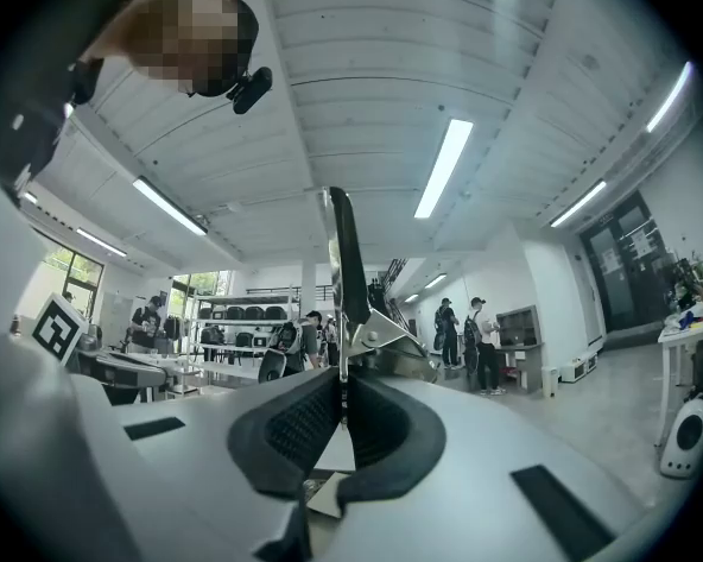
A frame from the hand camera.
At what distance from the camera does the surface at 367,165 appear?
A: 1.72 m B: 1.04 m

A: 1.72 m

Depth to the surface at 335,113, please.
A: 1.17 m B: 1.87 m

A: 1.17 m

What's the distance from my viewpoint to the surface at 341,124?
A: 1.27 m B: 0.59 m C: 0.27 m D: 2.71 m

A: 1.27 m

Is the surface at 272,326 nearer the camera than the surface at 448,188 is?
A: No B: Yes

A: No

Estimate the camera's range to the surface at 349,141.
A: 2.29 m B: 1.45 m

B: 1.45 m

